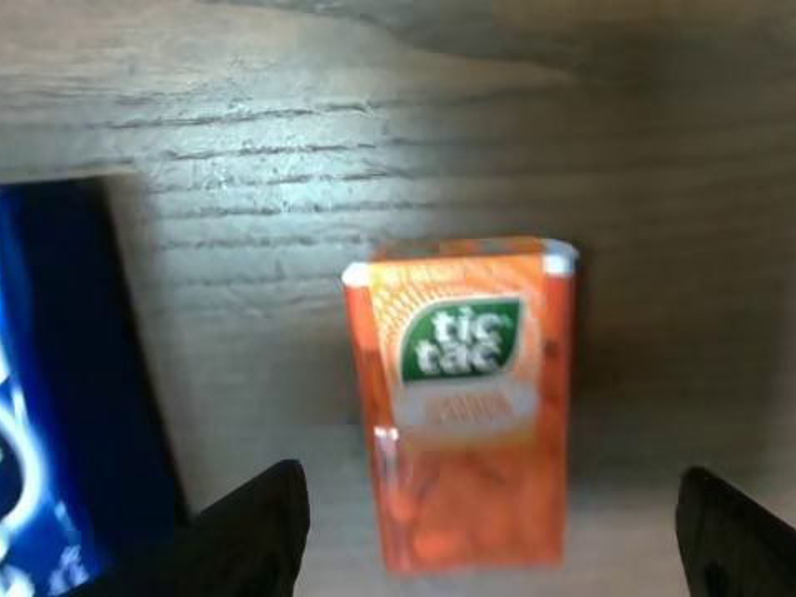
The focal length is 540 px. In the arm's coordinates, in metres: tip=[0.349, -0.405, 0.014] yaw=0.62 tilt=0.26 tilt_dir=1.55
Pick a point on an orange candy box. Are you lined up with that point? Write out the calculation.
Orange candy box: at (465, 398)
Where the gripper would land: (480, 489)
Offset right in the picture ≈ -0.003 m
Offset up in the picture ≈ 0.018 m
Picture right, in the arm's axes = (cos(yaw), sin(yaw)) = (cos(0.62), sin(0.62)) = (0.814, 0.581)
Picture up, in the arm's axes = (-sin(yaw), cos(yaw)) = (-0.581, 0.814)
Move = offset right · picture right + offset up · picture up = -0.003 · (0.814, 0.581) + 0.018 · (-0.581, 0.814) = (-0.013, 0.013) m
New position = tip + move = (0.349, -0.405) + (-0.013, 0.013) = (0.336, -0.392) m
Distance to move = √((-0.013)² + 0.013²) = 0.018 m
Lined up (within 0.02 m)? 0.018 < 0.02, so yes
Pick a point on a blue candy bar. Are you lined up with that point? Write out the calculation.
Blue candy bar: at (30, 398)
Where the gripper would land: (480, 489)
Offset right in the picture ≈ -0.075 m
Offset up in the picture ≈ 0.021 m
Picture right, in the arm's axes = (cos(yaw), sin(yaw)) = (cos(0.62), sin(0.62)) = (0.814, 0.581)
Picture up, in the arm's axes = (-sin(yaw), cos(yaw)) = (-0.581, 0.814)
Move = offset right · picture right + offset up · picture up = -0.075 · (0.814, 0.581) + 0.021 · (-0.581, 0.814) = (-0.073, -0.026) m
New position = tip + move = (0.349, -0.405) + (-0.073, -0.026) = (0.276, -0.431) m
Distance to move = √((-0.073)² + (-0.026)²) = 0.077 m
Lined up (within 0.02 m)? 0.077 ≥ 0.02, so no
